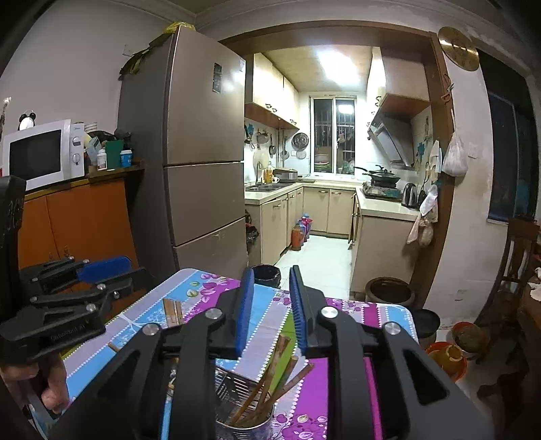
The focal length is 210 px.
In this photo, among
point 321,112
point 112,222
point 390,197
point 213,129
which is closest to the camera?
point 112,222

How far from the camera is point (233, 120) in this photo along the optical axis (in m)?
1.07

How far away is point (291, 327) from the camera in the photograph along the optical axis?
1.480 ft

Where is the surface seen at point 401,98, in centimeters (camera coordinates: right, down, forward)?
(97.6, -91.1, 112.9)

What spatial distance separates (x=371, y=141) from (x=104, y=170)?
3.30 metres

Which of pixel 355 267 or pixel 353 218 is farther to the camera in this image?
pixel 353 218

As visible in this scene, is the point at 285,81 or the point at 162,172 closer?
the point at 162,172

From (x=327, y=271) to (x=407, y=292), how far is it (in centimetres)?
99.1

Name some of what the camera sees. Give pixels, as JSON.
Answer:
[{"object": "wooden chair", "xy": [514, 270]}]

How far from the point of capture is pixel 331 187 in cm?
286.2

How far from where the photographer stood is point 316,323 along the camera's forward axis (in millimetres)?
72

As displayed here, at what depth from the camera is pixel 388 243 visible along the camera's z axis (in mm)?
1372

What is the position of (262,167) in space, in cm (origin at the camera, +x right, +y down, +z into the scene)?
(-11.4, -73.2, 286.4)

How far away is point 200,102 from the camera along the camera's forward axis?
816 millimetres

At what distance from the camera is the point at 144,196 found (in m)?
0.88

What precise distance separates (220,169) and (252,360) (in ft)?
2.96

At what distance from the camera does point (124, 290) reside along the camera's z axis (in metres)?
0.12

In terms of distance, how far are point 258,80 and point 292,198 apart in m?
1.43
